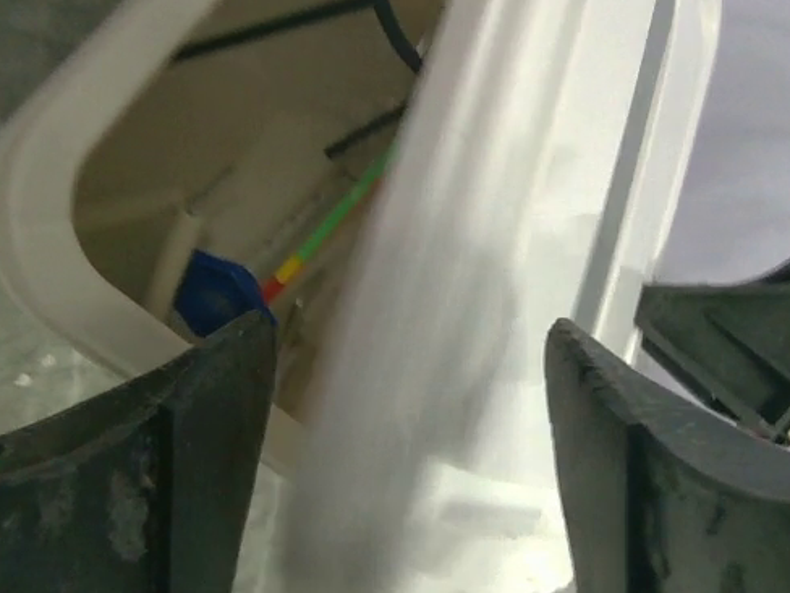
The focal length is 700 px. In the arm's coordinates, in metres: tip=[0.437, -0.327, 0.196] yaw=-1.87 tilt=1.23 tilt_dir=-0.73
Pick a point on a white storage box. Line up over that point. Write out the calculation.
White storage box: at (28, 175)
Spot straight below the gripper: (408, 326)
Offset right in the image: about -0.063 m
Offset up in the image: about 0.028 m
Image right, in the arm's axes = (cos(yaw), sin(yaw)) = (cos(-1.87), sin(-1.87)) = (-0.295, -0.956)
Image up, in the arm's axes = (-sin(yaw), cos(yaw)) = (0.956, -0.295)
Move = offset right * image right + offset up * image up = -0.063 * (-0.295, -0.956) + 0.028 * (0.956, -0.295) = (0.045, 0.052) m
Goal = tip + move = (0.437, -0.327) + (0.045, 0.052) = (0.482, -0.275) m
Length of the move = sqrt(0.045^2 + 0.052^2) = 0.069 m
Lined up before moving (within 0.02 m)? 0.069 >= 0.02, so no
